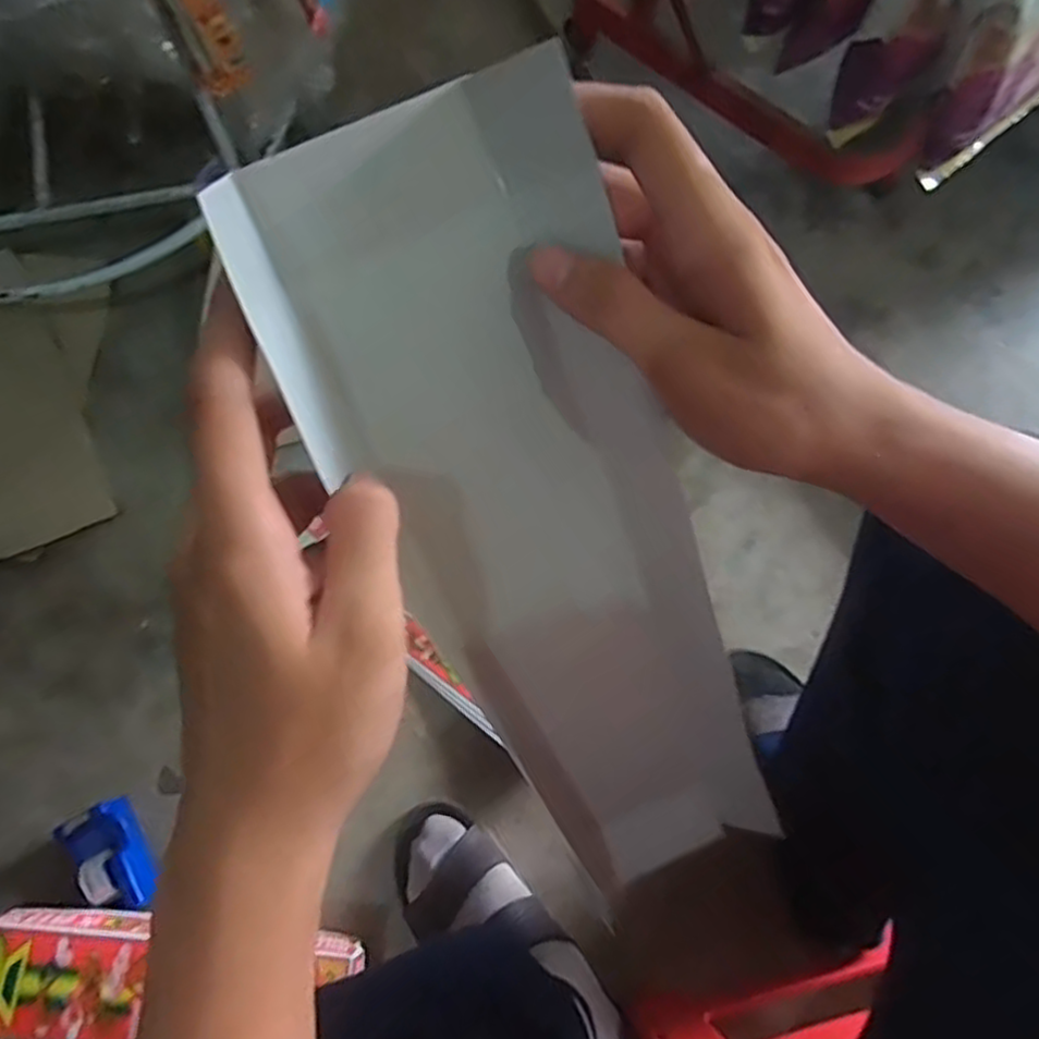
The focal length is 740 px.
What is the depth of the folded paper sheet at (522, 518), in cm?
30.5
